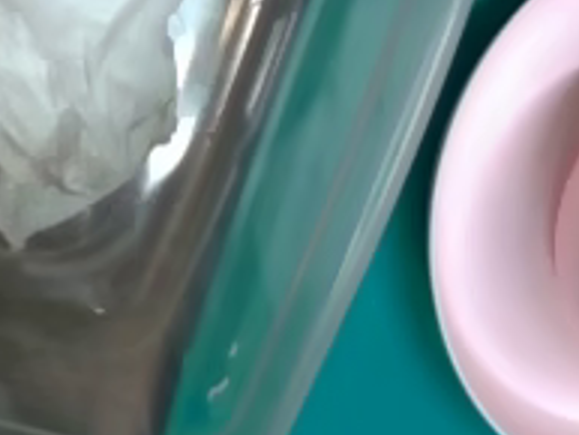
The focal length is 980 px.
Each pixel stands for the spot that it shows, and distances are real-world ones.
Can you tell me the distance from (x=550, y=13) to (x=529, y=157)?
0.046 m

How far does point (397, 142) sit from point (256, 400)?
0.192 ft

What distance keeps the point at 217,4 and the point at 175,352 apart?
0.336 feet

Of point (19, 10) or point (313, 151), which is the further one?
point (313, 151)

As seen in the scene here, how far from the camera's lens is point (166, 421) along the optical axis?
0.292 meters

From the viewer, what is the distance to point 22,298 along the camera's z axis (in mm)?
275

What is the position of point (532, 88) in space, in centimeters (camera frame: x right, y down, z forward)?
(7.7, -4.1, 31.0)

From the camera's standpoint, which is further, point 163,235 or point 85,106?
point 163,235

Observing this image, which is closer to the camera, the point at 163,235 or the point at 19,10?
the point at 19,10

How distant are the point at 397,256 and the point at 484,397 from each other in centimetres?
5.3

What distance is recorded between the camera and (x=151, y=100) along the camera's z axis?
25.3 centimetres

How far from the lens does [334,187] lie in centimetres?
19.8

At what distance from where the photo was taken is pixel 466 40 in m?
0.304

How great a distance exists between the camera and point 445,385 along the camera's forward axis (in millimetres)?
322

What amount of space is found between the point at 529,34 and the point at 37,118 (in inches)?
6.07

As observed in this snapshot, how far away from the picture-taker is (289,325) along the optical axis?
7.73 inches

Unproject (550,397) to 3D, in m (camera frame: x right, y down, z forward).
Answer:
(0.089, 0.061, 0.333)

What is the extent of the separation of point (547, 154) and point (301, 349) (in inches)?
6.11

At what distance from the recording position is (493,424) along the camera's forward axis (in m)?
0.313

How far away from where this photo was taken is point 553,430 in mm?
332

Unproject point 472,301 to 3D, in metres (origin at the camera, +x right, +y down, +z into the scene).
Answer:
(0.059, 0.027, 0.315)
